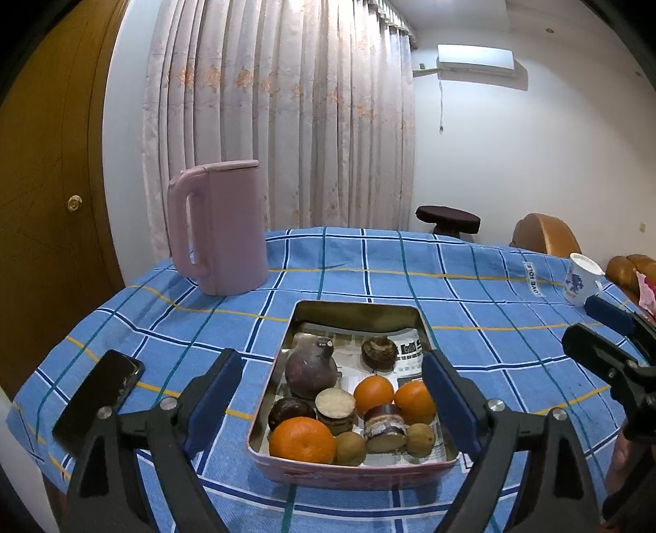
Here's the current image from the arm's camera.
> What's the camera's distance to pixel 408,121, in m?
about 2.080 m
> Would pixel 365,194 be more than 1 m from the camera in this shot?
yes
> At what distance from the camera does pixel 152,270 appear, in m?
about 0.408 m
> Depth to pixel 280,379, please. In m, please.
about 0.233 m
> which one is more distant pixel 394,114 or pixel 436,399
pixel 394,114
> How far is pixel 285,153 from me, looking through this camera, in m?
about 1.175 m
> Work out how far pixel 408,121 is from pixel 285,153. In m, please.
about 1.669 m
